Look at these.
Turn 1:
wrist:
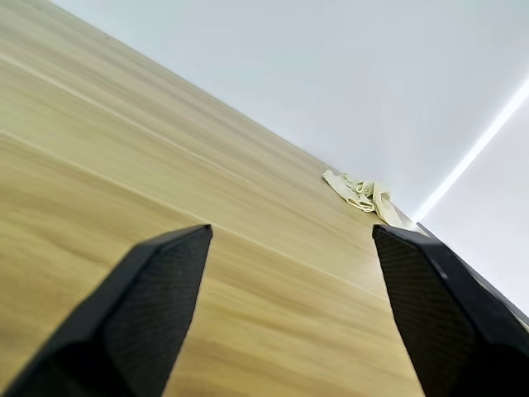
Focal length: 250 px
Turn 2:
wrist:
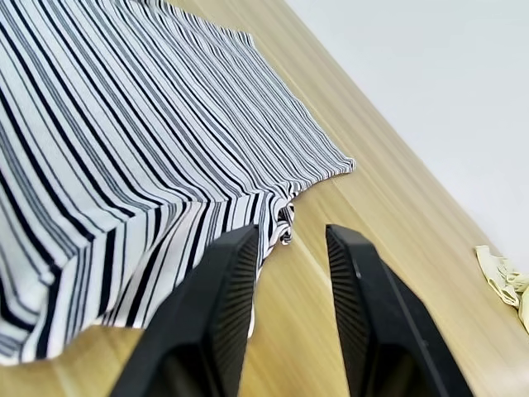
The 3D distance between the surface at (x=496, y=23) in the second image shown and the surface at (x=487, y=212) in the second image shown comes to 15.8 inches.
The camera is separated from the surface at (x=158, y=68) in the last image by 10.5 inches.
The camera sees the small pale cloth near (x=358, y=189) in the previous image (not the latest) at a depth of 22.7 inches.
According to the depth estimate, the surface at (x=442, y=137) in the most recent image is 23.7 inches from the camera.
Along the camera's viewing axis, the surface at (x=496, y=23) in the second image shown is 19.1 inches out.
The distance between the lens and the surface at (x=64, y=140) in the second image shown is 6.2 inches.
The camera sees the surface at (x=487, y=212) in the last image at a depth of 23.7 inches.
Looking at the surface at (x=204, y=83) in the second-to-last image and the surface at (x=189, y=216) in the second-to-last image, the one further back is the surface at (x=204, y=83) in the second-to-last image.
